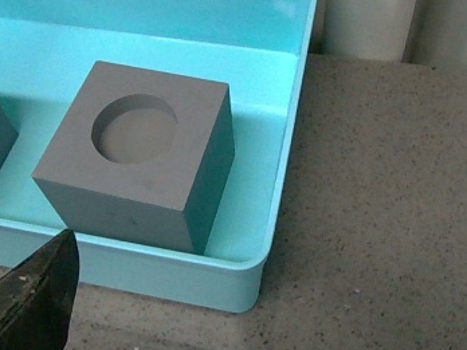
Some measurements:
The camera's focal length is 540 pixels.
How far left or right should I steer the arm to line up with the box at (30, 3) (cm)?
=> 20 centimetres left
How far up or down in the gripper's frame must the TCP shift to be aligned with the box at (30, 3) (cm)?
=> 7 centimetres down
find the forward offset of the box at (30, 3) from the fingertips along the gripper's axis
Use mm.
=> 383 millimetres
